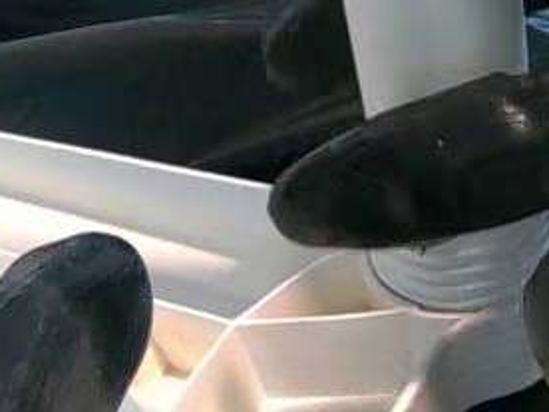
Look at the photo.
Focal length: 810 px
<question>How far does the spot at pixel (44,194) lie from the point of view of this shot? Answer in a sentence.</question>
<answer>Its depth is about 29.7 centimetres.</answer>
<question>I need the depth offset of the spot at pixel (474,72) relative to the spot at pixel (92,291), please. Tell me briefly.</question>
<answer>8.1 centimetres behind.</answer>
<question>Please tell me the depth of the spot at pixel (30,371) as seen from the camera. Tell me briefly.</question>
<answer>Estimated at 6.8 centimetres.</answer>
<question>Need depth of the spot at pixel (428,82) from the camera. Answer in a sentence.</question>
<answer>I'd estimate 16.8 centimetres.</answer>
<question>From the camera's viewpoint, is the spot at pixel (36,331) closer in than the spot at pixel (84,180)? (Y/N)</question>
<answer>Y</answer>
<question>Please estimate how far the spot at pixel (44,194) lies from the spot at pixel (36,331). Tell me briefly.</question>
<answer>~23.4 centimetres</answer>
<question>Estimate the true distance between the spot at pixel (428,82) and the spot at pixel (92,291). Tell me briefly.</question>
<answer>Roughly 10.4 centimetres.</answer>
